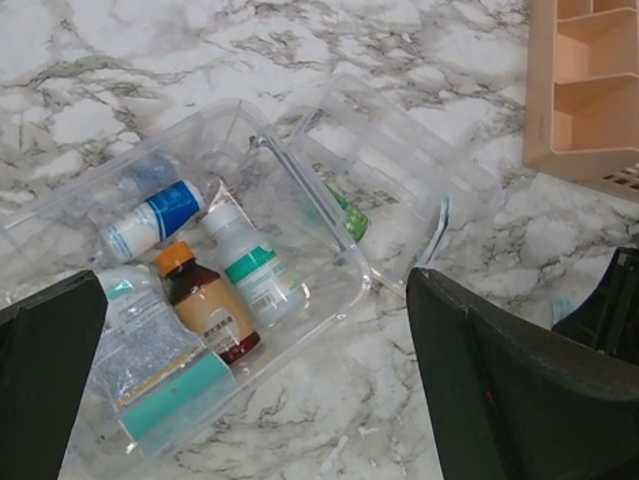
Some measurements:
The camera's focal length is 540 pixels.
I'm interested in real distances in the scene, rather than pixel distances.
The distance of pixel column 319, row 352 from pixel column 414, row 123 is about 10 inches.
The difference in camera distance, pixel column 428, row 251 minus pixel column 574, row 468, is 18 inches.
From the viewpoint of this photo, pixel column 508, row 341 is 4 inches away.
